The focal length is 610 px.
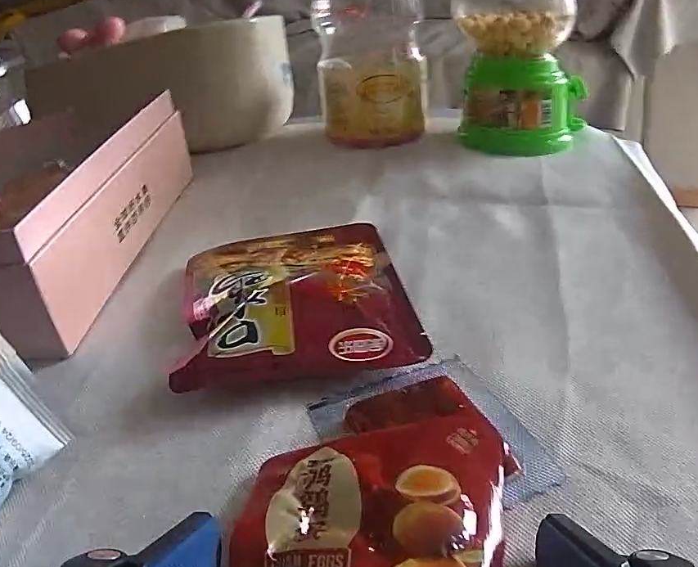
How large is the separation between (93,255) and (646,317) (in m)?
0.255

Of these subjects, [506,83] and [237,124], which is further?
[237,124]

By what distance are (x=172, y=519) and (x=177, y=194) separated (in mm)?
261

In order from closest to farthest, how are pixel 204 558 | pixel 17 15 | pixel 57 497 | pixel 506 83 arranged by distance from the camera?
pixel 204 558
pixel 57 497
pixel 506 83
pixel 17 15

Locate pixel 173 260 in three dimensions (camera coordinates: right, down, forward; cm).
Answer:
(-9.4, -1.4, 32.1)

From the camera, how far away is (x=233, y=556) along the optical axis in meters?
0.146

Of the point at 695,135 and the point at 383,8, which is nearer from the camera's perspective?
the point at 383,8

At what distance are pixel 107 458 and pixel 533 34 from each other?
35.9cm

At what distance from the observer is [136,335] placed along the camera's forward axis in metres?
0.264

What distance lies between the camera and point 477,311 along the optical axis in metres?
0.251

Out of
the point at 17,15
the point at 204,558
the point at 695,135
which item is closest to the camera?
the point at 204,558

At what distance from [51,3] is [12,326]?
2375 millimetres

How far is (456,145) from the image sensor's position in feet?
1.414

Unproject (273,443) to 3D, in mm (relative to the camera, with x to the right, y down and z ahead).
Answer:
(-25, 52, 196)

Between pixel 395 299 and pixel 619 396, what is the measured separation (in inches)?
3.87

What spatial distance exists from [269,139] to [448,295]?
0.271 metres

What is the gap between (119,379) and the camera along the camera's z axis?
23.7 centimetres

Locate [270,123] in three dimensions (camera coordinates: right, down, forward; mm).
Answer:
(-63, -130, 481)

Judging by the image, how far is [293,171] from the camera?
1.351ft

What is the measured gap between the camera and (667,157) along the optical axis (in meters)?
1.467

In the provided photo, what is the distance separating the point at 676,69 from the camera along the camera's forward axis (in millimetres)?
1331

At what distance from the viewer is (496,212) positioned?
33.0cm

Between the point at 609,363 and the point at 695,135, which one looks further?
the point at 695,135
